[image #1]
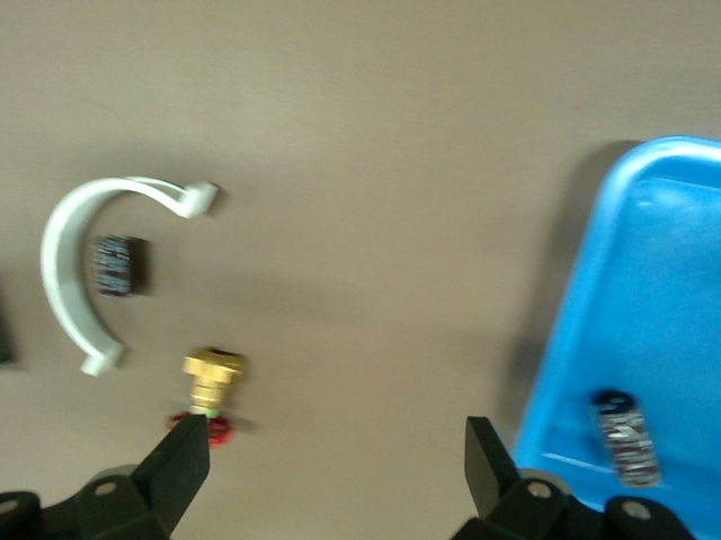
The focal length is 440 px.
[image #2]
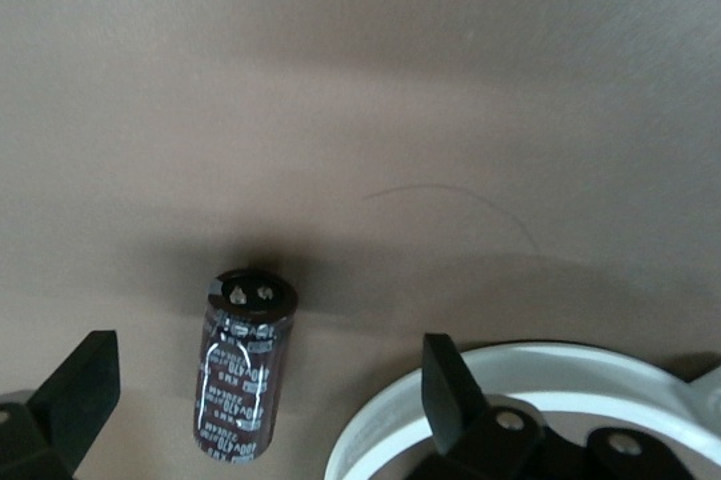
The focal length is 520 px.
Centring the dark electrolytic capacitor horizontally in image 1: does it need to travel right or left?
Left.
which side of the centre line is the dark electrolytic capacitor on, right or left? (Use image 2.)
Left.
